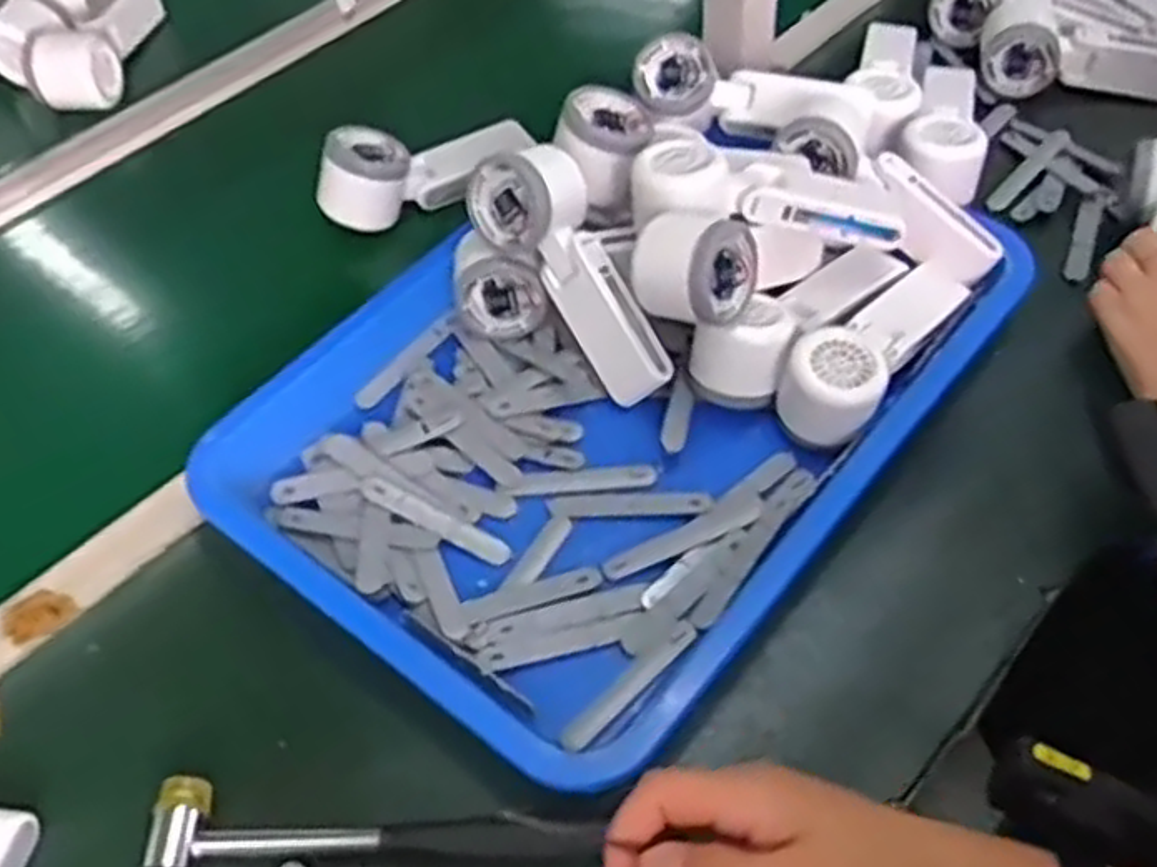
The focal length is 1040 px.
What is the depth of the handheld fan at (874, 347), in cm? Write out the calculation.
Opposite edges: (928, 266), (791, 437)
True size ≈ 13.5 cm
Apparent size = √((928 − 791)² + (437 − 266)²) = 219 px
Distance = focal length × true size / apparent size = 1040 × 13.5 / 219 = 64.1 cm
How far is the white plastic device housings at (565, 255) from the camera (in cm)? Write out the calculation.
Opposite edges: (493, 156), (673, 376)
True size ≈ 17.3 cm
Apparent size = √((673 − 493)² + (376 − 156)²) = 284 px
Distance = focal length × true size / apparent size = 1040 × 17.3 / 284 = 63.4 cm
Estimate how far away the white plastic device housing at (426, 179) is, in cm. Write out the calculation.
Opposite edges: (322, 149), (535, 142)
True size ≈ 15.4 cm
Apparent size = √((535 − 322)² + (149 − 142)²) = 213 px
Distance = focal length × true size / apparent size = 1040 × 15.4 / 213 = 75.2 cm
